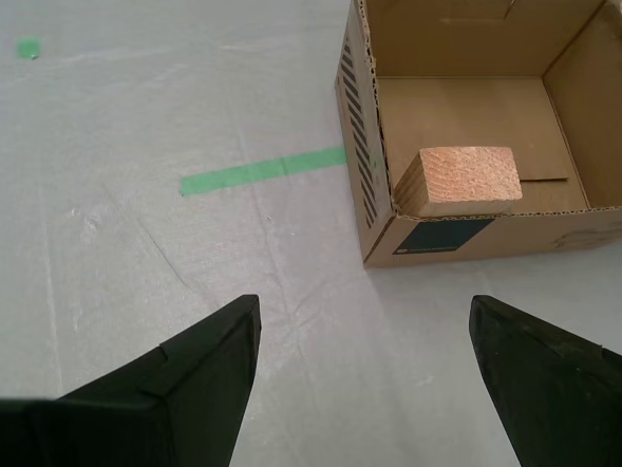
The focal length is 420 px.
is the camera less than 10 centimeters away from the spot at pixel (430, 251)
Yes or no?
No.
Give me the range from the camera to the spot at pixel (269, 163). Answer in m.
0.386 meters.
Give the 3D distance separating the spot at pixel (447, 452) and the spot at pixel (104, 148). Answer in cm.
38.0 centimeters.
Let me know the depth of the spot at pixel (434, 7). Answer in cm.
35.3 centimeters.
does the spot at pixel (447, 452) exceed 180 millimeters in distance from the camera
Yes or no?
Yes.
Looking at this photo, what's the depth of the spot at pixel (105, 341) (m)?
0.313 meters.
